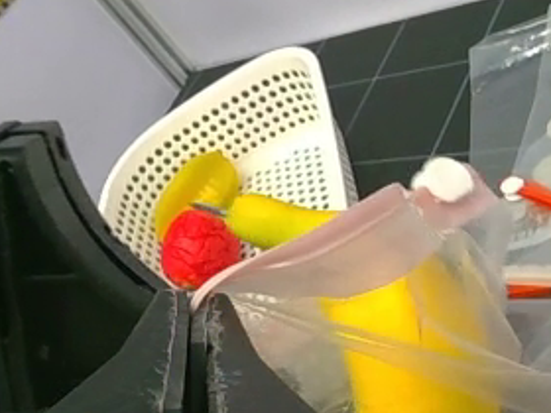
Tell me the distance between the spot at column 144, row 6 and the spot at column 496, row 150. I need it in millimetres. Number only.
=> 561
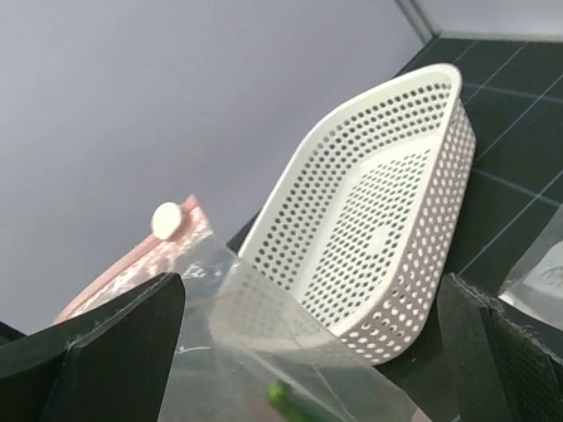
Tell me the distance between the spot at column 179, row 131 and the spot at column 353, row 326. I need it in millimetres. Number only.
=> 544
